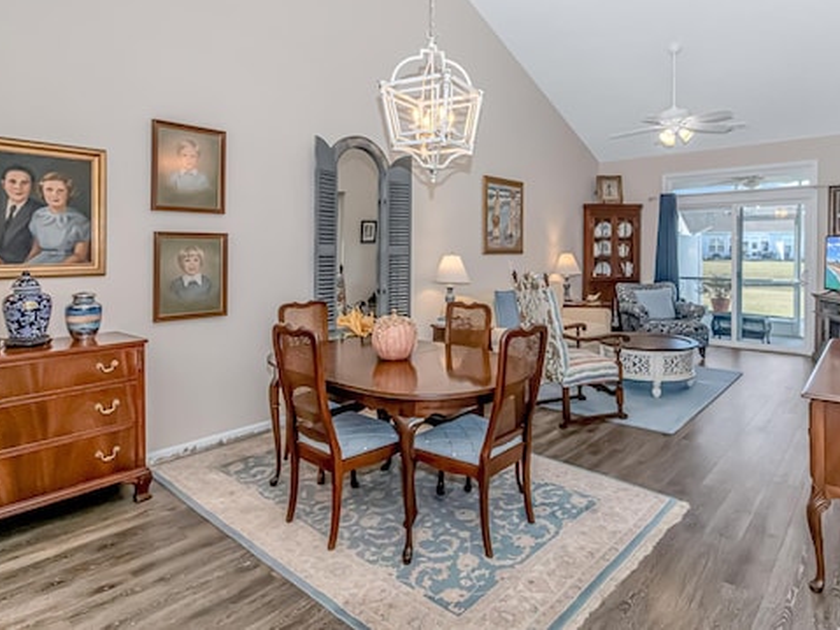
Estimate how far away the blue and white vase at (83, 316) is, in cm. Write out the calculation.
Opposite edges: (84, 291), (84, 340)
True size ≈ 26.1 cm
Size in pixels = 340 − 291 = 49 px
Focal length ≈ 550 px
Distance = focal length × true size / size in pixels = 550 × 26.1 / 49 = 293.0 cm
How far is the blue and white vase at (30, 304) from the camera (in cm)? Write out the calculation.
Opposite edges: (26, 271), (26, 347)
True size ≈ 37.1 cm
Size in pixels = 347 − 271 = 76 px
Distance = focal length × true size / size in pixels = 550 × 37.1 / 76 = 268.5 cm
